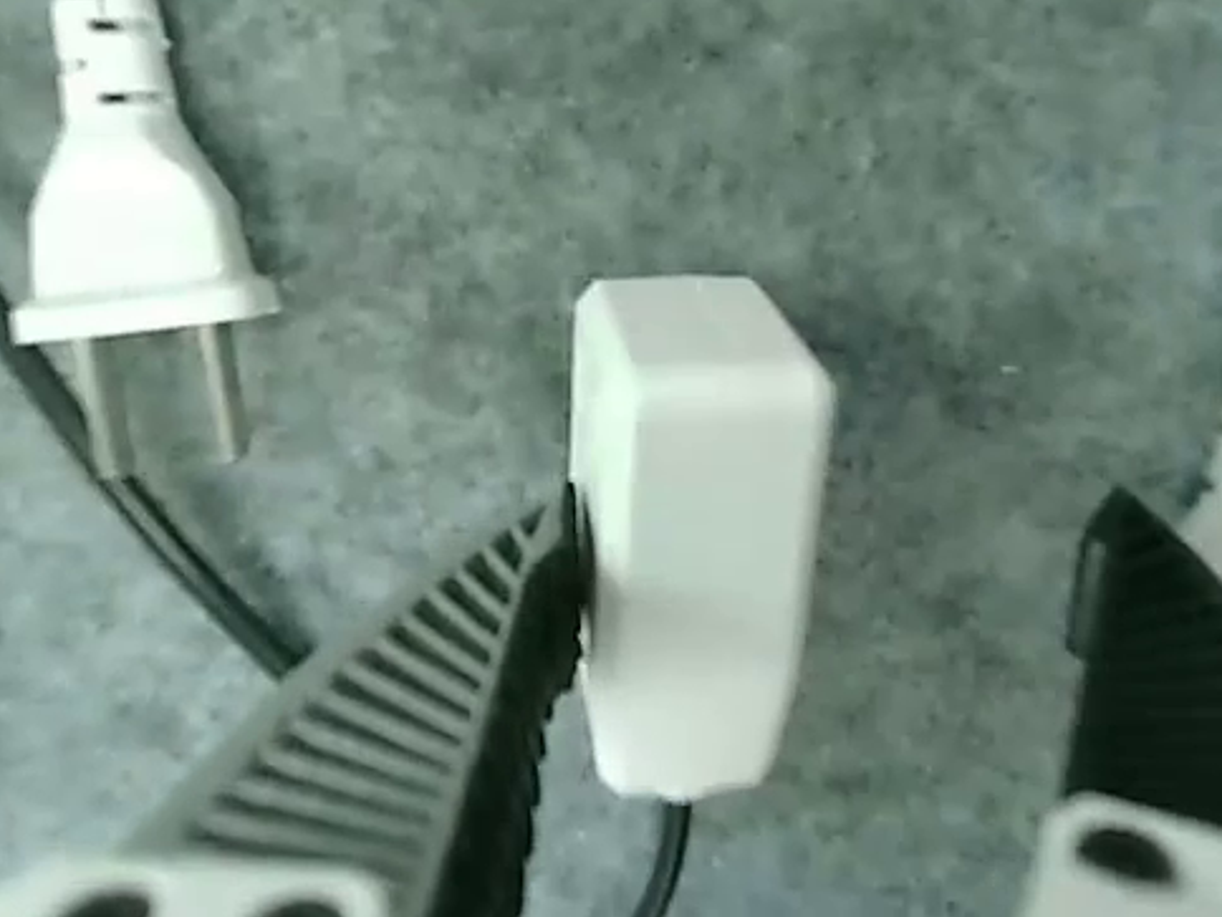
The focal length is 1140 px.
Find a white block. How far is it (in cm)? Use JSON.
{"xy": [693, 524], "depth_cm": 11.0}
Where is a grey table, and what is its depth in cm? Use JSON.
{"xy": [915, 18], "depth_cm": 11.7}
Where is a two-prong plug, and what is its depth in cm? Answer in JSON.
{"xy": [137, 233], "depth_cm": 11.3}
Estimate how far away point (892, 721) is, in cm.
15.5
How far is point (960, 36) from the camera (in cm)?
11.8
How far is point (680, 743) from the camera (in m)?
0.120
